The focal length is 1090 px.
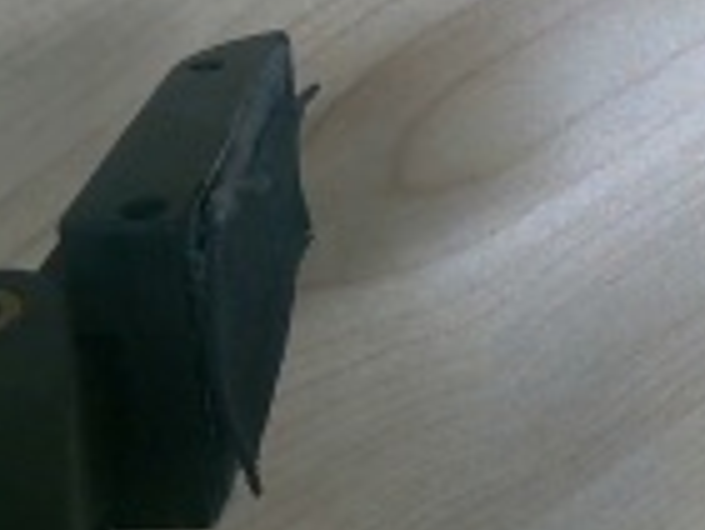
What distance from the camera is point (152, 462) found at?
0.08 m

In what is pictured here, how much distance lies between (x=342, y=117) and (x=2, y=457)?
0.07 meters

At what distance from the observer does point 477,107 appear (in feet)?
0.42

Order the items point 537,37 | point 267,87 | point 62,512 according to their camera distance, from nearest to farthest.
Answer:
1. point 62,512
2. point 267,87
3. point 537,37

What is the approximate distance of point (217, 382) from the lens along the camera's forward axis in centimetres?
8.0

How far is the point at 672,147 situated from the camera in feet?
0.44

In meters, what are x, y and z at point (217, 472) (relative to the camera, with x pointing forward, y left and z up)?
(0.083, 0.009, -0.015)

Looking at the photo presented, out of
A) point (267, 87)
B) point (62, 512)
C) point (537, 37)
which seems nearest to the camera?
point (62, 512)

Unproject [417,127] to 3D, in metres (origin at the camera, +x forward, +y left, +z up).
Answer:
(0.128, -0.008, 0.016)

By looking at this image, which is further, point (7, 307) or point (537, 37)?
point (537, 37)

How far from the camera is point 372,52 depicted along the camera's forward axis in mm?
125

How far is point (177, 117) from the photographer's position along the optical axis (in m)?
0.09

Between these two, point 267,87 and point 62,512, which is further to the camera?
point 267,87

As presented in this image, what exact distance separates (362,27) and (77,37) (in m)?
0.03

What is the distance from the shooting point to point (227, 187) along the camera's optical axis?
82 mm

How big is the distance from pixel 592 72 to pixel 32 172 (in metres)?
0.07

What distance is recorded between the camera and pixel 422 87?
12.7 centimetres

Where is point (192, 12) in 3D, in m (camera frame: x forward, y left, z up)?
(0.120, 0.017, 0.028)

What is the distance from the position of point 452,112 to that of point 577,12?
0.066 feet

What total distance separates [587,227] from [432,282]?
2.1 cm

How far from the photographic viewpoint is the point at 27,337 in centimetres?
7.4

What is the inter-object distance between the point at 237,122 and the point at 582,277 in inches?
2.46
